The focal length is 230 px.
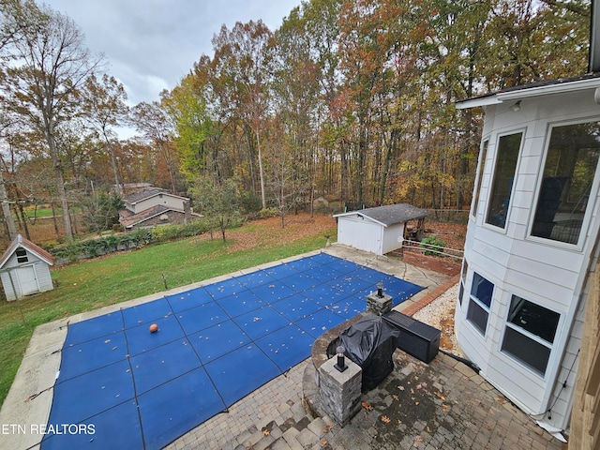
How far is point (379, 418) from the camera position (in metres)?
3.45

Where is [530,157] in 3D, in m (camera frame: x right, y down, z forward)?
(3.22, -0.95, 3.24)

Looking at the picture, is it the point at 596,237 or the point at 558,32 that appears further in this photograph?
the point at 558,32

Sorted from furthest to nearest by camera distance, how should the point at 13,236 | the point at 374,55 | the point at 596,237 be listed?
the point at 374,55
the point at 13,236
the point at 596,237

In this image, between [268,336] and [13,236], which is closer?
[268,336]

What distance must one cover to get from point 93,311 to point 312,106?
19.5 meters

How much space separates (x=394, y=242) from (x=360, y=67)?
1177cm

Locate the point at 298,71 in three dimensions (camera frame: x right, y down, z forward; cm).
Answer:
(-11, -1217, 1842)

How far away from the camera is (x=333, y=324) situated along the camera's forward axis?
20.9 ft

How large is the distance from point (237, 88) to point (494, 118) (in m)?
22.4

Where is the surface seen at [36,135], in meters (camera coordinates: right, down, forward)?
(-19.62, -6.66, 17.25)

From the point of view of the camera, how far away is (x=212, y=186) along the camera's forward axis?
14516mm

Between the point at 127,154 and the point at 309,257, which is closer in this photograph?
the point at 309,257

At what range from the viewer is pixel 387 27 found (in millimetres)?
13781

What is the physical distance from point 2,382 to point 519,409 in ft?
32.4

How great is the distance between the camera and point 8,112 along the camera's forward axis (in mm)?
13516

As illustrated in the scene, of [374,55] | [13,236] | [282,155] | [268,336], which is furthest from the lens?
[282,155]

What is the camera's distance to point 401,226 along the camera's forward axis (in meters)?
12.2

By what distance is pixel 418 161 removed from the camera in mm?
14328

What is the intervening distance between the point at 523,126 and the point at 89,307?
11946 mm

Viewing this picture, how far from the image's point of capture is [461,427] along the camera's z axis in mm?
3316

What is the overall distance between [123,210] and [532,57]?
120 feet

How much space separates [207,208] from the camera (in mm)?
14719
